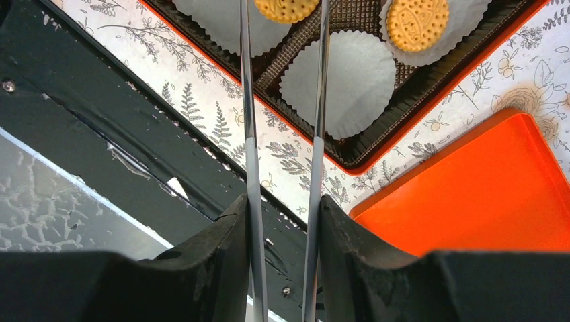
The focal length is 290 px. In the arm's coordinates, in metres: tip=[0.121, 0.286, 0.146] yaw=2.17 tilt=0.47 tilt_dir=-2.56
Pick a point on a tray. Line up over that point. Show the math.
Tray: at (355, 152)
Where the gripper would land: (286, 124)
Error right in the picture ≈ 0.061 m
Error up in the picture ≈ -0.016 m
Picture right, in the arm's axes = (cos(yaw), sin(yaw)) = (cos(2.17), sin(2.17)) = (-0.564, 0.826)
Picture up, in the arm's axes = (-sin(yaw), cos(yaw)) = (-0.826, -0.564)
Move = error right * picture right + error up * picture up = 0.061 * (-0.564, 0.826) + (-0.016) * (-0.826, -0.564) = (-0.021, 0.059) m
New position = tip + move = (0.121, 0.286) + (-0.021, 0.059) = (0.100, 0.345) m
Length of the move = sqrt((-0.021)^2 + 0.059^2) = 0.063 m
Already lined up (within 0.02 m)? 0.063 >= 0.02, so no
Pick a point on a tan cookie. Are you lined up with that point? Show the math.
Tan cookie: at (418, 17)
Where the gripper would land: (286, 124)
Error right in the picture ≈ 0.105 m
Error up in the picture ≈ 0.092 m
Picture right, in the arm's axes = (cos(yaw), sin(yaw)) = (cos(2.17), sin(2.17)) = (-0.564, 0.826)
Picture up, in the arm's axes = (-sin(yaw), cos(yaw)) = (-0.826, -0.564)
Move = error right * picture right + error up * picture up = 0.105 * (-0.564, 0.826) + 0.092 * (-0.826, -0.564) = (-0.135, 0.035) m
New position = tip + move = (0.121, 0.286) + (-0.135, 0.035) = (-0.014, 0.321) m
Length of the move = sqrt((-0.135)^2 + 0.035^2) = 0.139 m
Lined up (within 0.02 m)? 0.139 >= 0.02, so no
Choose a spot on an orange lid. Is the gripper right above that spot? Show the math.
Orange lid: at (481, 199)
Where the gripper would land: (286, 124)
Error right in the picture ≈ 0.215 m
Error up in the picture ≈ -0.088 m
Picture right, in the arm's axes = (cos(yaw), sin(yaw)) = (cos(2.17), sin(2.17)) = (-0.564, 0.826)
Picture up, in the arm's axes = (-sin(yaw), cos(yaw)) = (-0.826, -0.564)
Move = error right * picture right + error up * picture up = 0.215 * (-0.564, 0.826) + (-0.088) * (-0.826, -0.564) = (-0.049, 0.227) m
New position = tip + move = (0.121, 0.286) + (-0.049, 0.227) = (0.072, 0.513) m
Length of the move = sqrt((-0.049)^2 + 0.227^2) = 0.232 m
Lined up (within 0.02 m)? 0.232 >= 0.02, so no
